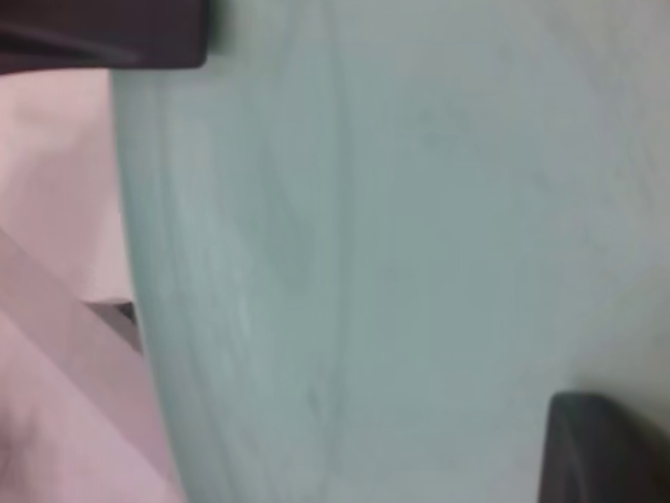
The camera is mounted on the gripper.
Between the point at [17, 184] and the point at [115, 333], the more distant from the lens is the point at [115, 333].
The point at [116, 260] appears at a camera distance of 0.506 m.
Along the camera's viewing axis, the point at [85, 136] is 0.540 m out.
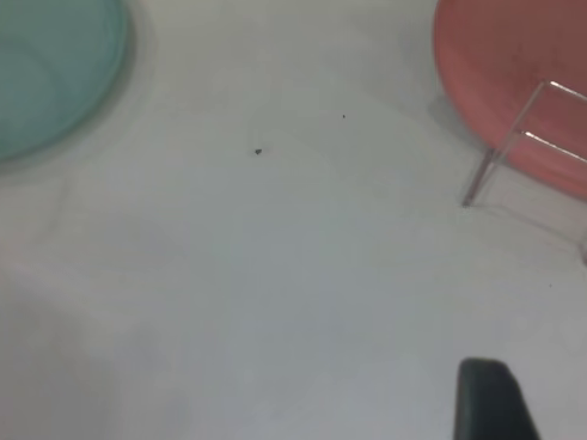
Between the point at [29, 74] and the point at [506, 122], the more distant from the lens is the point at [29, 74].
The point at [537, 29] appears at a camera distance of 0.416 m.
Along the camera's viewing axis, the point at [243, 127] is 0.524 m out.
